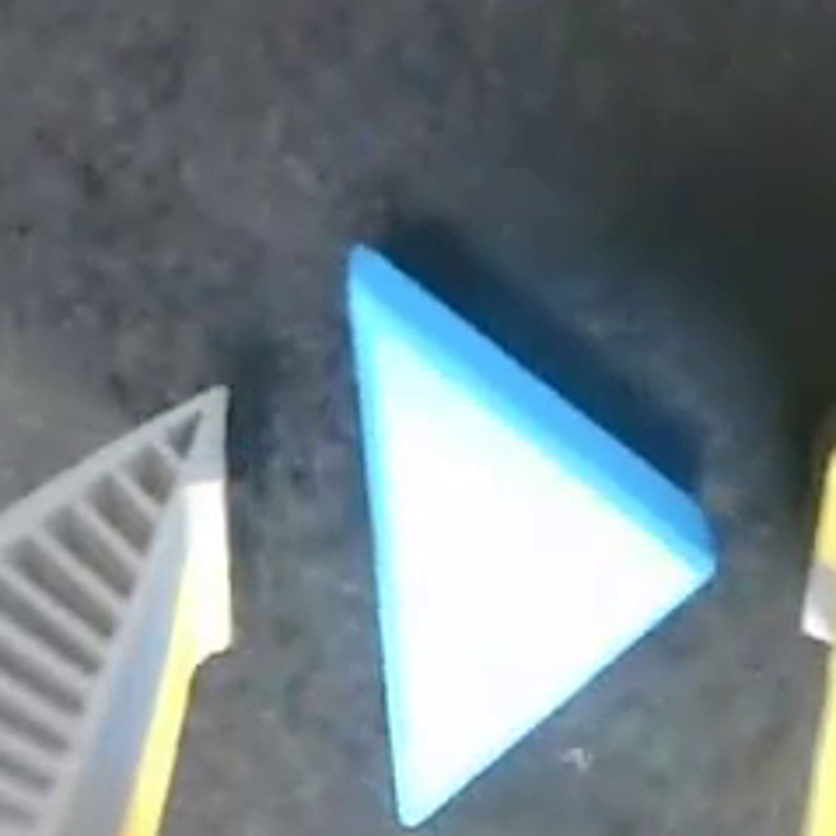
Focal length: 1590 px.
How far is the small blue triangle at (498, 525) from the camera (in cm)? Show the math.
Physical span ≈ 2.4 cm
Endpoints: (373, 537), (701, 507)
Apparent span = sqrt((701 - 373)^2 + (537 - 507)^2) = 329 px
Depth = focal length * physical span / apparent span = 1590 * 2.4 / 329 = 11.6 cm
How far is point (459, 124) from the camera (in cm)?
10.5
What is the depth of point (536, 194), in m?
0.107
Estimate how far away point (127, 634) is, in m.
0.099
